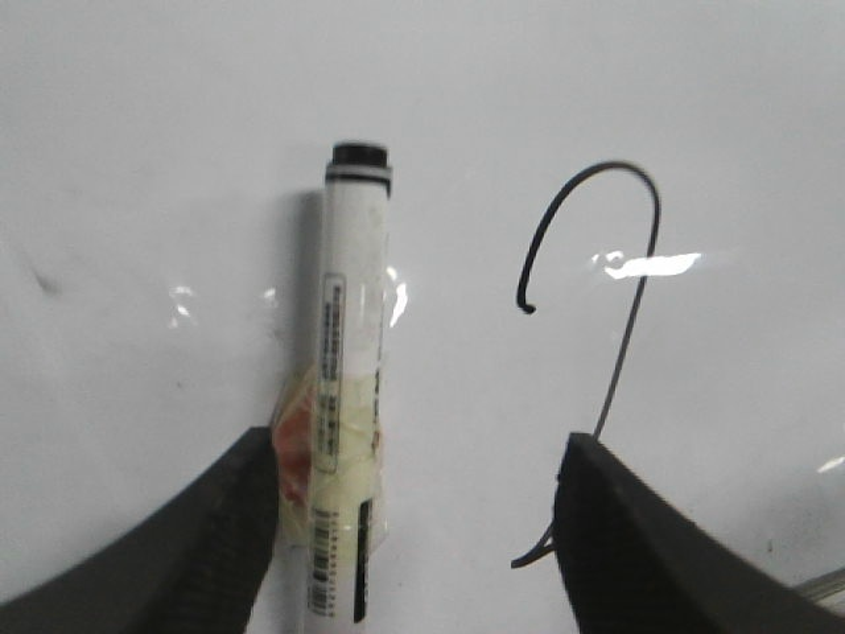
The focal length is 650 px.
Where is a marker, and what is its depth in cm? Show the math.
Pixel: (345, 429)
Opposite edges: (316, 387), (378, 390)
Size in pixels = √((378 − 316)² + (390 − 387)²) = 62 px
True size ≈ 1.4 cm
Distance from the camera = focal length × true size ÷ size in pixels = 650 × 1.4 ÷ 62 = 14.7 cm
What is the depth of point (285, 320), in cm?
16.5
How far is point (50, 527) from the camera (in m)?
0.15
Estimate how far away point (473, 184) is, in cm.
18.2
